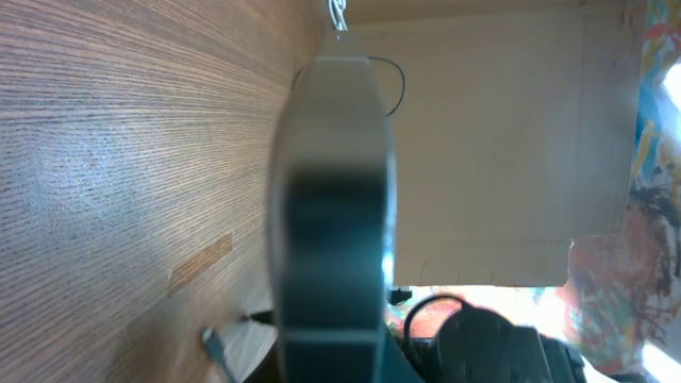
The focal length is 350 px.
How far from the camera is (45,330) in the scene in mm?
135

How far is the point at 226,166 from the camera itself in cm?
28.5

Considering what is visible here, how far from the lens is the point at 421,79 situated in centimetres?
95.1

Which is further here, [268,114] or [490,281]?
[490,281]

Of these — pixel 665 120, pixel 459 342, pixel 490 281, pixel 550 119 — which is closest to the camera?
pixel 459 342

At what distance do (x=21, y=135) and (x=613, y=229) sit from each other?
1257 mm

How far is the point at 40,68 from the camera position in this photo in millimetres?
135

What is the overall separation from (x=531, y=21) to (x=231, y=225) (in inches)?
38.37

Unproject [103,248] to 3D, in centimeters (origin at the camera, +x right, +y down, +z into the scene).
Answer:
(-11.3, 2.7, 16.3)

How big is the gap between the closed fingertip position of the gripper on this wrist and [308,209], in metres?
0.058

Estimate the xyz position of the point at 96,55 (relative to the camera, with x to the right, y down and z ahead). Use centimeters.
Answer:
(-11.5, -6.5, 16.1)

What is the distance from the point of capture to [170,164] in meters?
0.215

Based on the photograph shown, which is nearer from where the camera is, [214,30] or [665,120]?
[214,30]

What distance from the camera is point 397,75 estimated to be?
0.957 metres

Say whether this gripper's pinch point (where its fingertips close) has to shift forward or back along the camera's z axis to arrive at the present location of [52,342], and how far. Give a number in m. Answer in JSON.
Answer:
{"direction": "forward", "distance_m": 0.043}

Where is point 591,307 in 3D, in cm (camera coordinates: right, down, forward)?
(188.0, 86.7, 256.6)

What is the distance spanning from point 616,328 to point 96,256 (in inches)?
134.31

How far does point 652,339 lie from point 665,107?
66.97 inches

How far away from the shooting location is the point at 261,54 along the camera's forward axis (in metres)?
0.368

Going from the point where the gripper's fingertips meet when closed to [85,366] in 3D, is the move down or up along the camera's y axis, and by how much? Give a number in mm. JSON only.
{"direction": "down", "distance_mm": 44}

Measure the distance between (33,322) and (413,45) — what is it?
3.199 ft

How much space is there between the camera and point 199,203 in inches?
9.64

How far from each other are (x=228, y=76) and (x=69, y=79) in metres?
0.155

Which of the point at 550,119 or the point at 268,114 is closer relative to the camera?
the point at 268,114

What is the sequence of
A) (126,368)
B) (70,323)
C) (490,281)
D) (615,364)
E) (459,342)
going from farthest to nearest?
1. (615,364)
2. (490,281)
3. (459,342)
4. (126,368)
5. (70,323)

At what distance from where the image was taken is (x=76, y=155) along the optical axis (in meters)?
0.149

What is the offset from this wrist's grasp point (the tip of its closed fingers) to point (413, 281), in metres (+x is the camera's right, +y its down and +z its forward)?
(0.226, 0.242, 0.975)
